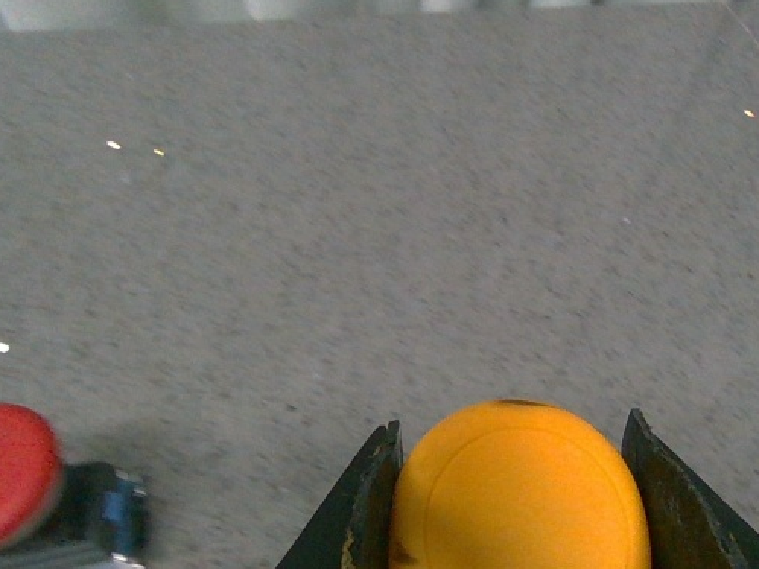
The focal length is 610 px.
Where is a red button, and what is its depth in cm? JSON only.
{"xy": [8, 443], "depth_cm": 14.4}
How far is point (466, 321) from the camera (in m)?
0.270
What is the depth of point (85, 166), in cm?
30.8
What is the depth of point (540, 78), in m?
0.390
